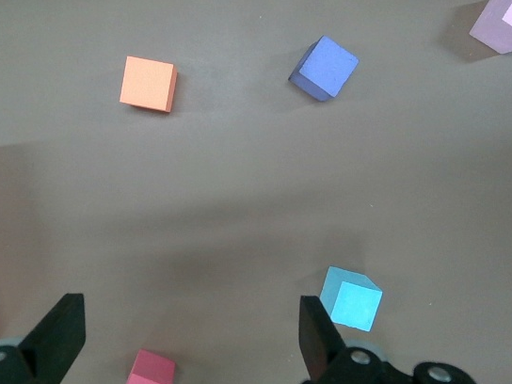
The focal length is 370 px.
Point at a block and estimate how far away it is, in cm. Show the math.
Position in the image: (350, 297)
Opposite edges: (322, 291), (377, 307)
Size in the image = √((377 − 322)² + (307 − 291)²) = 57 px
True size ≈ 7.7 cm
Depth = focal length × true size / size in the image = 370 × 7.7 / 57 = 50.0 cm
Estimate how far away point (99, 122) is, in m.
0.526
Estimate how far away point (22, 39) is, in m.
0.511
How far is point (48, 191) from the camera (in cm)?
53.2
